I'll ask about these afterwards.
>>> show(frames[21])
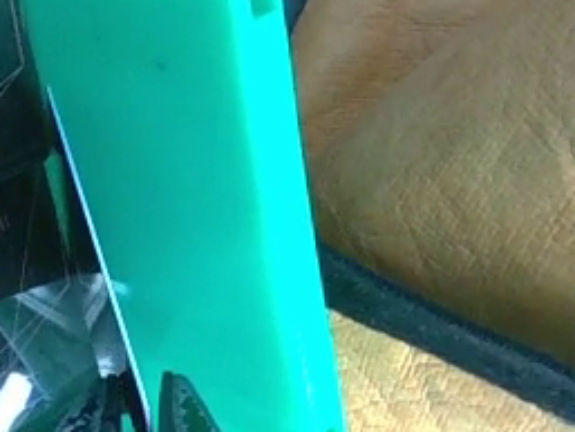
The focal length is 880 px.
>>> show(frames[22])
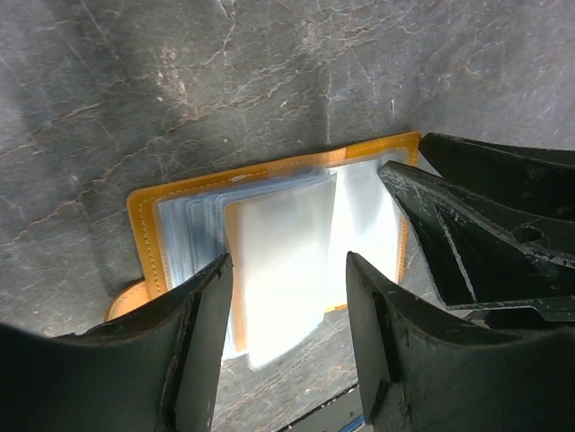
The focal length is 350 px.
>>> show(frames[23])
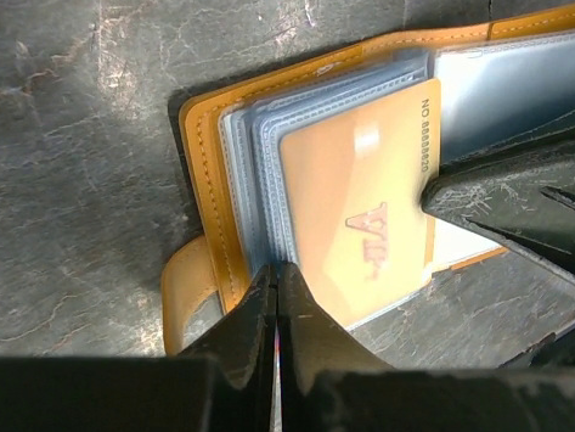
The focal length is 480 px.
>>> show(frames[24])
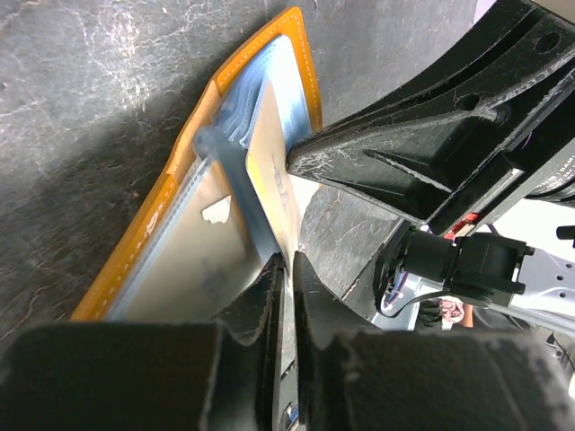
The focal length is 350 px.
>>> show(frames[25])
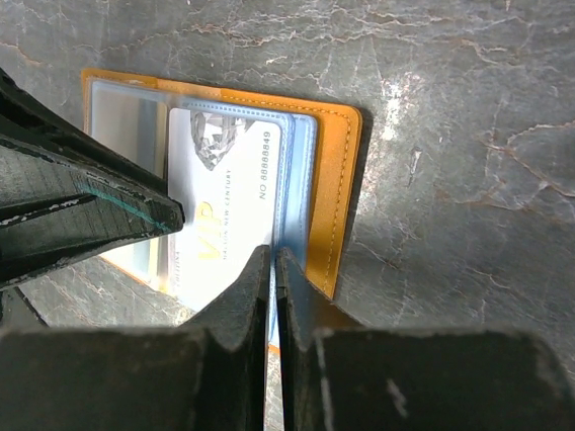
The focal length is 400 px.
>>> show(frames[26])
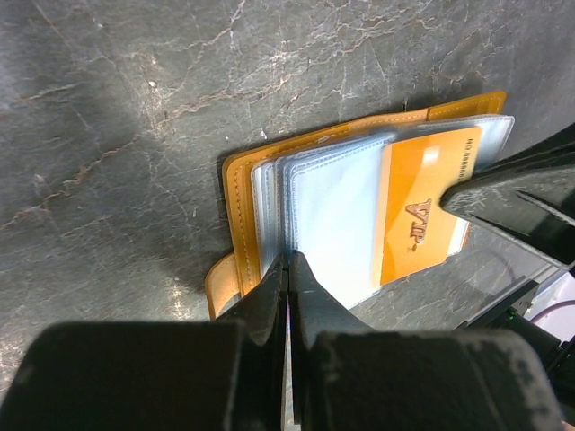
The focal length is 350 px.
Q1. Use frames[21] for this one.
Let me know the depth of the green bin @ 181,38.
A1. around 14.4 centimeters

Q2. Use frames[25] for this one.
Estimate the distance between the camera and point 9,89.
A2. around 14.6 centimeters

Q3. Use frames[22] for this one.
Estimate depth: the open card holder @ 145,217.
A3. around 13.7 centimeters

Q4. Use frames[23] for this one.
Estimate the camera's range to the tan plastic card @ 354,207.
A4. around 14.7 centimeters

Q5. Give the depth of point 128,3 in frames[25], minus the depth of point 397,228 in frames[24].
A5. -29.1 centimeters

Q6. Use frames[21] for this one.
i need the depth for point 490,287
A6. around 16.1 centimeters

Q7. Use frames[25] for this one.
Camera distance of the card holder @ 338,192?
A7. around 13.8 centimeters

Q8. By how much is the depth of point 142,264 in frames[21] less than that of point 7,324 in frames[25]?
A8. 15.1 centimeters

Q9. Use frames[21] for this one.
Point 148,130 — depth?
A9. around 16.1 centimeters

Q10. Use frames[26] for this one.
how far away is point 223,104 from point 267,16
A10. around 3.0 centimeters

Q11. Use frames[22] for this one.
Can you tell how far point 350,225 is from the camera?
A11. around 20.2 centimeters

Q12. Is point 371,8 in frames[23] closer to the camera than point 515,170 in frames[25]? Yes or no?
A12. no

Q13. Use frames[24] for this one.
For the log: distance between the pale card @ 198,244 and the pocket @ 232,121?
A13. around 4.6 centimeters

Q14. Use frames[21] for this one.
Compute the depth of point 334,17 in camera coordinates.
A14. around 23.6 centimeters

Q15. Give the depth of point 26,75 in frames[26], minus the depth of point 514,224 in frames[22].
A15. -5.2 centimeters

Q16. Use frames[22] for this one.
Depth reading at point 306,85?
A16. around 14.9 centimeters

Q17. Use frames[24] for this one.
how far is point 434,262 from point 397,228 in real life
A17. around 6.3 centimeters

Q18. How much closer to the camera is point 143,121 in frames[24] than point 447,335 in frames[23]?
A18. 15.8 centimeters

